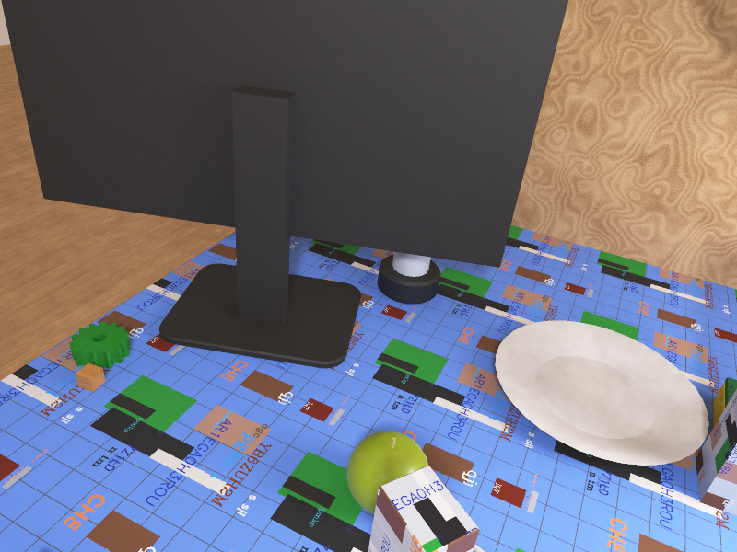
**Say whether the plate near (602, 393) is located less than 20 in from the camera that shot this. Return JSON.**
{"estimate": false}

**Guess how far the gear near (100, 345) is from the lens. In inches, please. Return JSON.**
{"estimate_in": 24.4}

**Does the block near (90, 377) lie farther from the camera than the point at (250, 307)? Return JSON.**
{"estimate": false}

**Compared with the point at (632, 28), is the monitor near (310, 138) closer to the camera? Return JSON.**
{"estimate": true}

**From this vantage point, how far off is the point at (209, 218)? In inches, please. Return JSON.**
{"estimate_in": 26.2}

